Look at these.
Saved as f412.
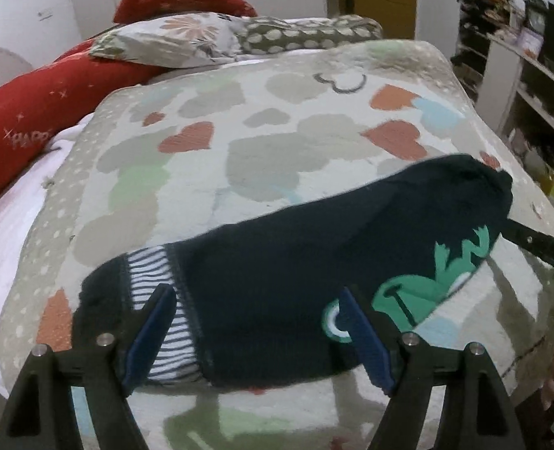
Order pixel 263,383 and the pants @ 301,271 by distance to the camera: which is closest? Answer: Pixel 263,383
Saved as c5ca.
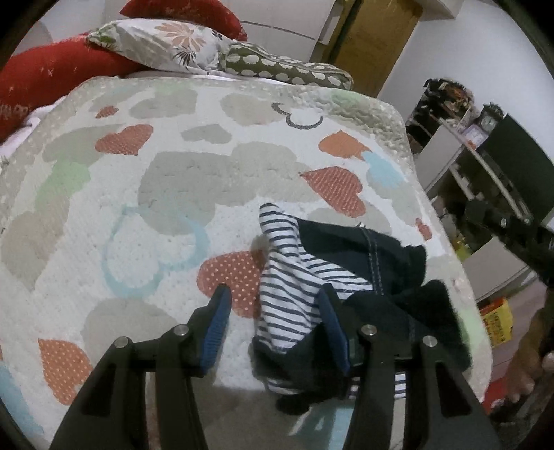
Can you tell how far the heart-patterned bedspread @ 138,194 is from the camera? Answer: 177 millimetres
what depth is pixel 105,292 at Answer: 120 millimetres
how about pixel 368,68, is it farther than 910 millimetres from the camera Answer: Yes
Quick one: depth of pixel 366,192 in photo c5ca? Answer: 282 millimetres
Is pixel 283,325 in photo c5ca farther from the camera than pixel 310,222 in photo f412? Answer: No
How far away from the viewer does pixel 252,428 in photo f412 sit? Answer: 137 millimetres
